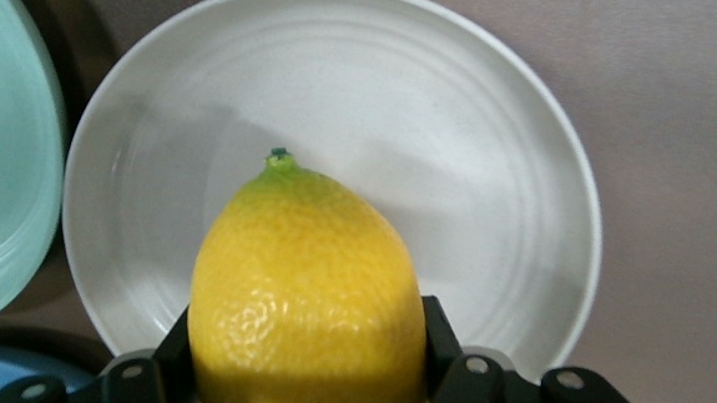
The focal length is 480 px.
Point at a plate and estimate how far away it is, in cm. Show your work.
Location: (445, 121)
Endpoints: (70, 157), (597, 190)
Size in the image = √((597 - 70)² + (190 - 157)²) = 528 px
True size ≈ 19.7 cm
Distance from the camera = focal length × true size / size in the image = 480 × 19.7 / 528 = 17.9 cm
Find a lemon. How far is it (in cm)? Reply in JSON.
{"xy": [307, 297], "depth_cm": 11.5}
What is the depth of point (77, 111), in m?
0.207
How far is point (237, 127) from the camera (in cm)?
19.1
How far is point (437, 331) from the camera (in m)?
0.130
